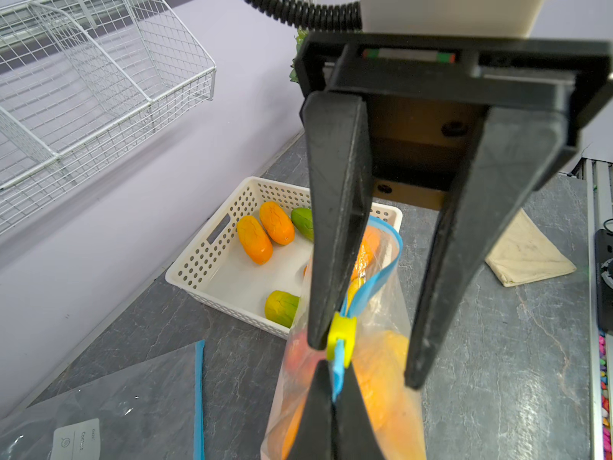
Which is closer to the camera if you compare the spot at pixel x=481, y=48 and the spot at pixel x=197, y=197? Tell me briefly.
That would be the spot at pixel x=481, y=48.

The spot at pixel x=224, y=411 — depth? Tell me briefly.
Roughly 38.6 centimeters from the viewpoint.

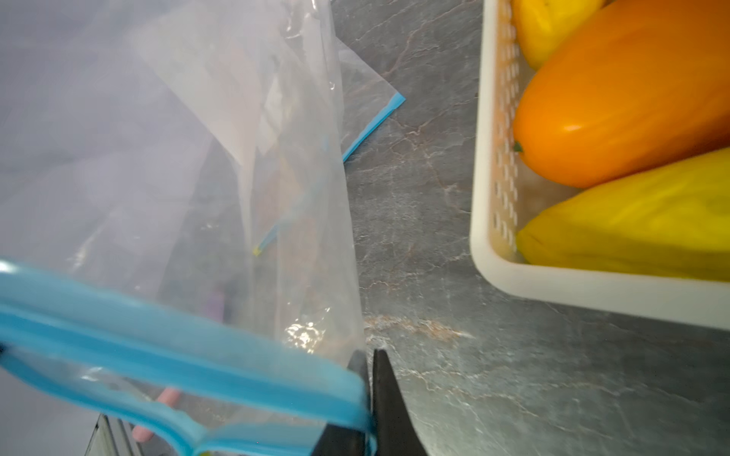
Which is closer to the camera if you compare the spot at pixel x=493, y=40 and the spot at pixel x=389, y=351? Tell me briefly.
That would be the spot at pixel x=493, y=40.

The spot at pixel x=361, y=296 — depth? Tell me briefly.
Roughly 22.9 centimeters from the viewpoint.

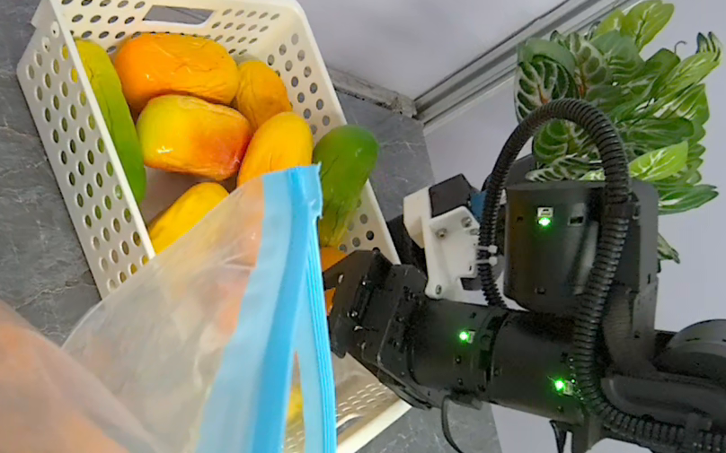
Which is closer to the camera if you compare the spot at pixel x=613, y=196 and the spot at pixel x=356, y=188? Tell me briefly.
That would be the spot at pixel x=613, y=196.

The spot at pixel x=683, y=387 — depth? Tell me briefly.
Roughly 29.2 centimeters from the viewpoint.

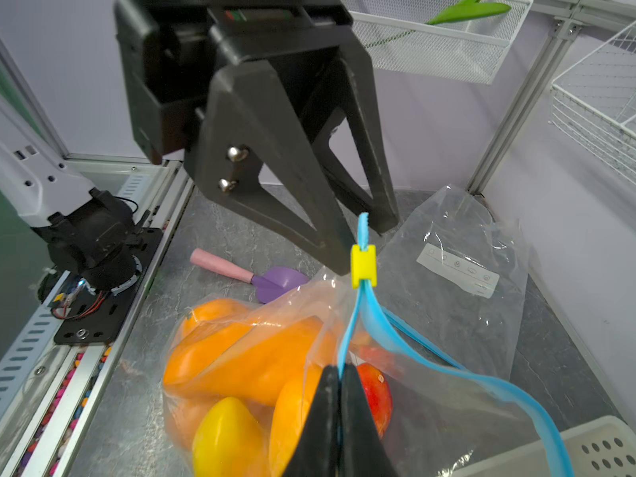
Which is closer to the camera if you compare the spot at pixel x=138, y=230 and the spot at pixel x=260, y=40? Tell me briefly.
That would be the spot at pixel x=260, y=40.

The spot at pixel x=136, y=116 — depth? Tell me briefly.
Roughly 10.6 centimeters from the viewpoint.

